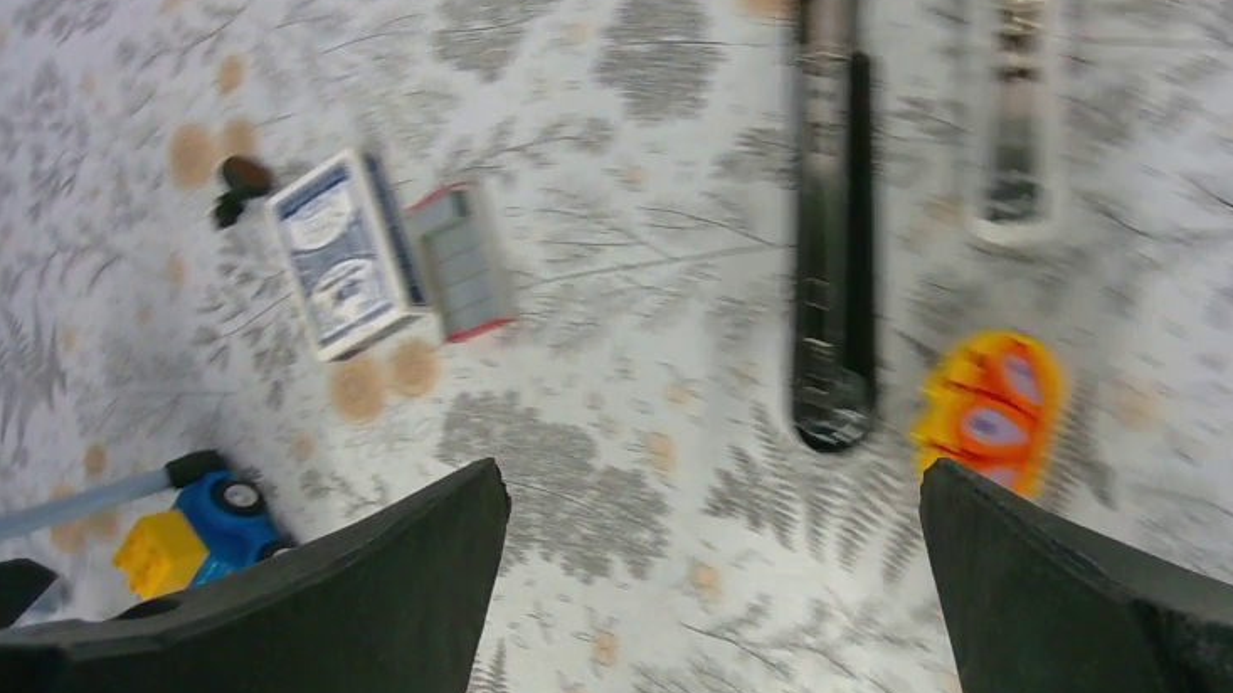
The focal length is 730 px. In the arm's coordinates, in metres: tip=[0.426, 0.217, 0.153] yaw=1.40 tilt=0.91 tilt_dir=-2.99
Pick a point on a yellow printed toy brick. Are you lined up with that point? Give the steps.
Yellow printed toy brick: pixel (160, 555)
Where the gripper would land if lowered vertically: (849, 426)
Error right in the picture: about -0.335 m
Error up in the picture: about -0.072 m
Picture right, in the arm's axes = (cos(yaw), sin(yaw)) = (cos(1.40), sin(1.40)) = (0.170, 0.985)
Picture up, in the arm's axes = (-sin(yaw), cos(yaw)) = (-0.985, 0.170)
Move = error right * picture right + error up * picture up = -0.335 * (0.170, 0.985) + (-0.072) * (-0.985, 0.170) = (0.014, -0.342) m
Goal = tip + move = (0.426, 0.217) + (0.014, -0.342) = (0.440, -0.125) m
Length of the move = sqrt(0.014^2 + (-0.342)^2) = 0.342 m
Lined up (within 0.02 m)? 0.342 >= 0.02, so no
